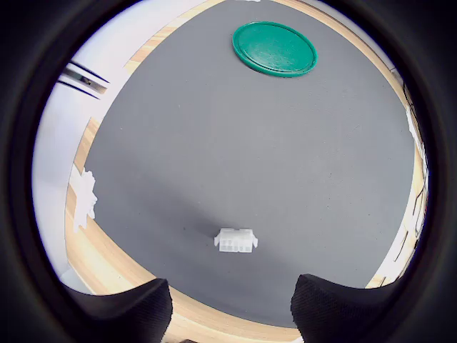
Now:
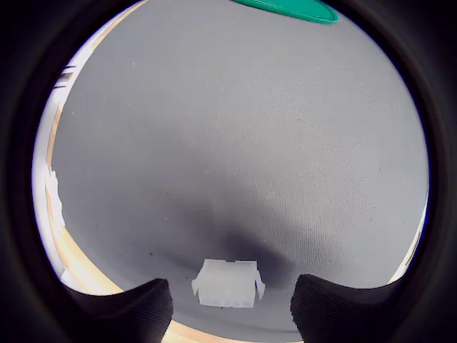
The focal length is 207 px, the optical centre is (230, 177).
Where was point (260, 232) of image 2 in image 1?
[254, 209]
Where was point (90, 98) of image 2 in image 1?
[141, 122]
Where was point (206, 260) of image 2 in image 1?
[221, 229]
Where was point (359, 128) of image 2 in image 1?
[313, 149]
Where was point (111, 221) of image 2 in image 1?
[156, 208]
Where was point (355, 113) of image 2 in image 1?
[310, 141]
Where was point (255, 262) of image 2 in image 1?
[251, 230]
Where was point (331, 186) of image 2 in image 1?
[294, 183]
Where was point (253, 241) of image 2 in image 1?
[250, 215]
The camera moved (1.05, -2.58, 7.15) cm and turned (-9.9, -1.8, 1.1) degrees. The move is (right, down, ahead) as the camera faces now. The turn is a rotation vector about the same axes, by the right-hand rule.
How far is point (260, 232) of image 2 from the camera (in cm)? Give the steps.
Same point in image 1: (254, 209)
Lens distortion: small
With the camera's turn undone = (254, 209) rotated by (9.9, 1.8, -1.1) degrees = (261, 173)
Parallax in y = 173 - 232 = -59 px
Pixels from centre = 173 - 177 = -4 px
Depth = (focal length × move down - pixels from centre × move ahead) / parallax = (207 × (-2.58) - (-4) × 7.15) / (-59) = (-534.06 - (-28.6)) / (-59) = -505.46 / (-59) = 8.6 cm
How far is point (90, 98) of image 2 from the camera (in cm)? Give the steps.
Same point in image 1: (141, 122)
Lens distortion: too large to triangulate
Depth by eye ≈ 7.6 cm
